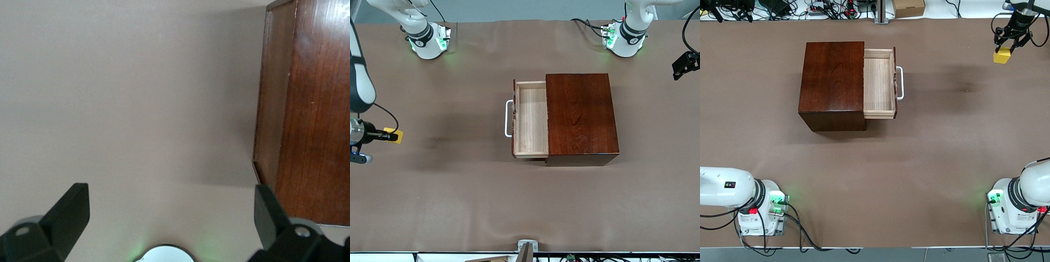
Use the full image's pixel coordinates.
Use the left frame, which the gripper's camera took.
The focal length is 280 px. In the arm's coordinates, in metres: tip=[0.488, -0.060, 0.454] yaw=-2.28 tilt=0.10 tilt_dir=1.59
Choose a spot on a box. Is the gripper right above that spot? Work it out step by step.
Box: pixel (346, 105)
Spot straight below the gripper: (200, 88)
Offset right in the picture ~ 0.211 m
Offset up in the picture ~ 0.004 m
Picture right, in the arm's axes = (cos(yaw), sin(yaw)) = (cos(-2.28), sin(-2.28)) = (-0.651, -0.759)
Picture up, in the arm's axes = (-sin(yaw), cos(yaw)) = (0.759, -0.651)
Move = offset right * picture right + offset up * picture up = 0.211 * (-0.651, -0.759) + 0.004 * (0.759, -0.651) = (-0.134, -0.163) m
Goal = tip + move = (0.488, -0.060) + (-0.134, -0.163) = (0.354, -0.223) m
Length of the move = sqrt((-0.134)**2 + (-0.163)**2) = 0.211 m
Lined up (within 0.02 m)? 0.211 >= 0.02, so no
